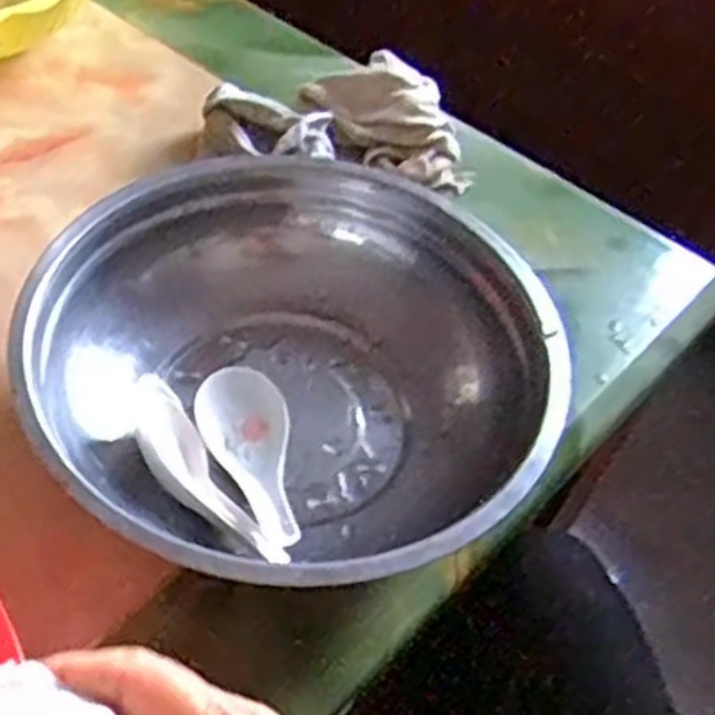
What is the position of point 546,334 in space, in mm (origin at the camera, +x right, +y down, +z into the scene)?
(90, -10, 498)

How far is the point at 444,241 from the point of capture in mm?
554

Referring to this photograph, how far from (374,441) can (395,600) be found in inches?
3.50

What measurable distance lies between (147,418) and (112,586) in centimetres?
8.4

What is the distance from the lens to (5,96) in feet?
2.192

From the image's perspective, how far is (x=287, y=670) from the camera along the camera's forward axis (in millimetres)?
464

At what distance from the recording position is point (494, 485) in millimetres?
479

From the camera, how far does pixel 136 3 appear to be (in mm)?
762

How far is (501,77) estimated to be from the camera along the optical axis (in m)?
1.362

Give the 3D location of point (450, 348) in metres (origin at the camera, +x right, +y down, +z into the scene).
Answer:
(0.048, -0.004, 0.538)

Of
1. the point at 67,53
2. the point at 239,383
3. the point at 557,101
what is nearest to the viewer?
the point at 239,383

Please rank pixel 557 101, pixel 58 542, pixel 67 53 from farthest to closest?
pixel 557 101 > pixel 67 53 > pixel 58 542

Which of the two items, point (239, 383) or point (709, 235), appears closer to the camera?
point (239, 383)

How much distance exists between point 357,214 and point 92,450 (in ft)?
0.661

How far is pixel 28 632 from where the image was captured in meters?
0.450

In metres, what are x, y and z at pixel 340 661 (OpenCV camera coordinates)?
(-0.009, 0.147, 0.468)

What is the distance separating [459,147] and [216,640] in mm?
367

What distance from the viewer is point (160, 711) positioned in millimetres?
258

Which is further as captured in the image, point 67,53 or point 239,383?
point 67,53

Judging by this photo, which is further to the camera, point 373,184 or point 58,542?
point 373,184

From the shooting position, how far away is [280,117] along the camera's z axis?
65.0 centimetres

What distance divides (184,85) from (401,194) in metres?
0.223

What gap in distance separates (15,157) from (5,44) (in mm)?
80
